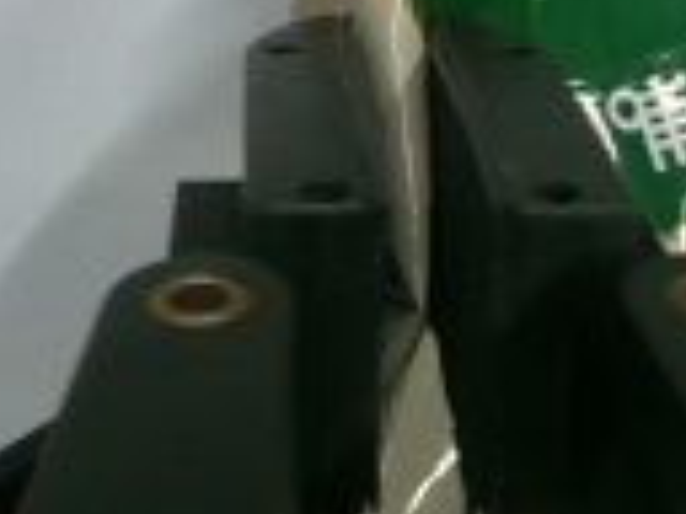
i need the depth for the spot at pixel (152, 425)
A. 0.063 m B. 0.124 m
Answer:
A.
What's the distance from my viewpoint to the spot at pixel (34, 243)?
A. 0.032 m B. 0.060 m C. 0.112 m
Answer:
C.
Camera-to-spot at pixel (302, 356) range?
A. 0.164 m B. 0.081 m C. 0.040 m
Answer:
B.
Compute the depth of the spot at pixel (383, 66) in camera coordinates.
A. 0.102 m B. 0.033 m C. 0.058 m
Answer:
A.
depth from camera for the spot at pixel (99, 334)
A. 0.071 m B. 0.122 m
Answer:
A.
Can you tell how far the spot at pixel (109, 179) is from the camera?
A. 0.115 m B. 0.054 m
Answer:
A.
